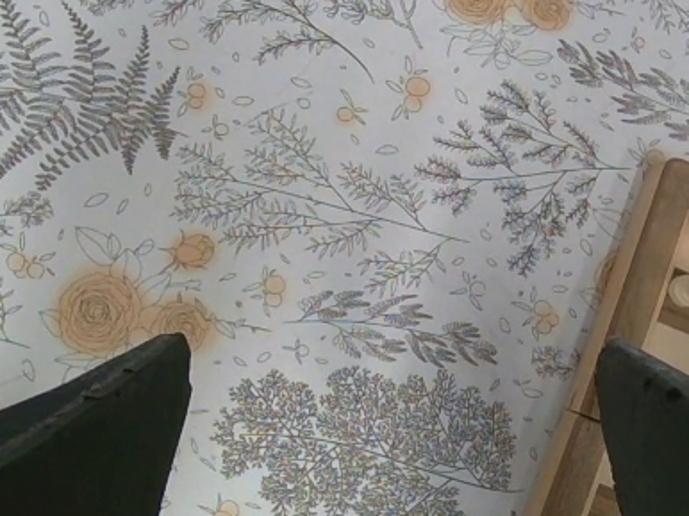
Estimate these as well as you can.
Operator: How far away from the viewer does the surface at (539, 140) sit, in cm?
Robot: 37.6 cm
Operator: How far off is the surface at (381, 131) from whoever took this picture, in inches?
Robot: 14.7 in
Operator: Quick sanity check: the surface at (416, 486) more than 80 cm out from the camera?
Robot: no
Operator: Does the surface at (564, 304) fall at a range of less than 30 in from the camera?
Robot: yes
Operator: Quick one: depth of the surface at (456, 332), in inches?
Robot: 14.4 in
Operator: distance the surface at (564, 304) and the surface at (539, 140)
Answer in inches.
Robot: 3.6 in
